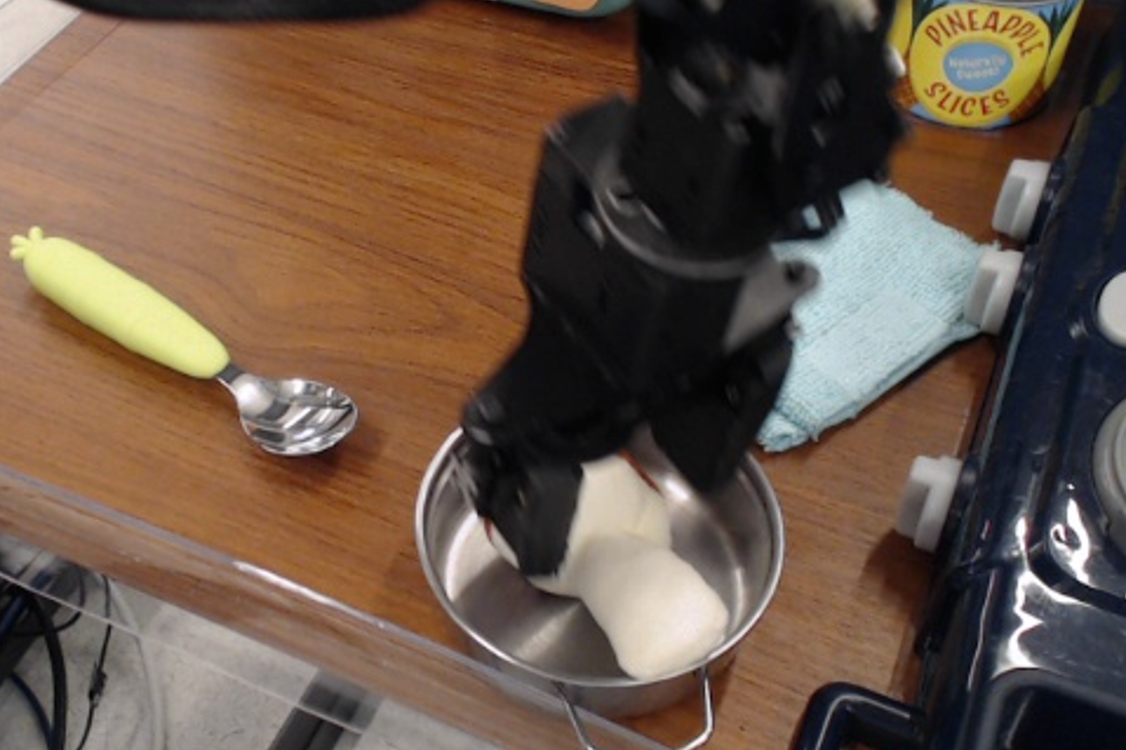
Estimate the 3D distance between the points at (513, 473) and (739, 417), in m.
0.067
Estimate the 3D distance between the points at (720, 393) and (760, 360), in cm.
1.6
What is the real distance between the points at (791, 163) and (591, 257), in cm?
6.2
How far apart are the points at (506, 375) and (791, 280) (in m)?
0.079
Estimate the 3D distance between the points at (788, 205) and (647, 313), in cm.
4.2
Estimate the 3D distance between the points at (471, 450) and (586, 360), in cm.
3.3
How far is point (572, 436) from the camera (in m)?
0.333
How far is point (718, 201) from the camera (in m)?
0.276
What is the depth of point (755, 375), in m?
0.351
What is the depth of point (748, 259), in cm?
28.7
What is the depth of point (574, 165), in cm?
30.6
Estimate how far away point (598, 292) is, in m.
0.317
